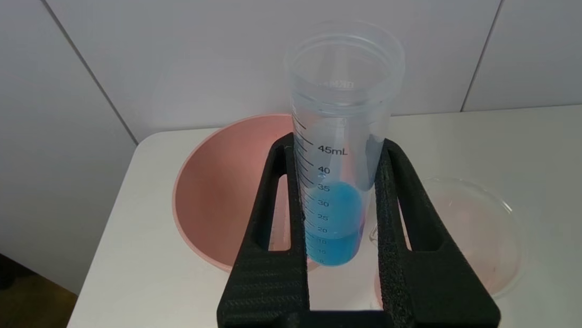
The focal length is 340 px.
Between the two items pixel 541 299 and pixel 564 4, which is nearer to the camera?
pixel 541 299

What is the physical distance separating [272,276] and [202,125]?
36.4 centimetres

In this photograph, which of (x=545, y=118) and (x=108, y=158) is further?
(x=108, y=158)

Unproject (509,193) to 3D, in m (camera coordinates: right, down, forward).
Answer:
(0.214, 0.029, 0.324)

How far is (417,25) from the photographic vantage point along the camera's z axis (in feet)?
1.021

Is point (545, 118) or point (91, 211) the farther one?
point (91, 211)

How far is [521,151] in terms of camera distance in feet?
1.151

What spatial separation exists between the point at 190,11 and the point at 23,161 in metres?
0.340

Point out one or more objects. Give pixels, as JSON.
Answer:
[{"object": "small clear glass beaker", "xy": [462, 234]}]

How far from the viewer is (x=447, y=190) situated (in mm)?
333

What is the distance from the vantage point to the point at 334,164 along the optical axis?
4.23 inches

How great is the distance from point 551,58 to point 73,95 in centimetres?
50.8

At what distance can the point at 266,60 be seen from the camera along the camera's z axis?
343 mm

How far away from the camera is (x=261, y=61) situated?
34.5cm

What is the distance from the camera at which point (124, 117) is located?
40.5 cm

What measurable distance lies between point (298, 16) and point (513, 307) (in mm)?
303

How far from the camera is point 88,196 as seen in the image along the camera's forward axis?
537 millimetres

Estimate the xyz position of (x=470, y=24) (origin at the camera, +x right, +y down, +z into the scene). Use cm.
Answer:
(16.9, -13.0, 30.9)
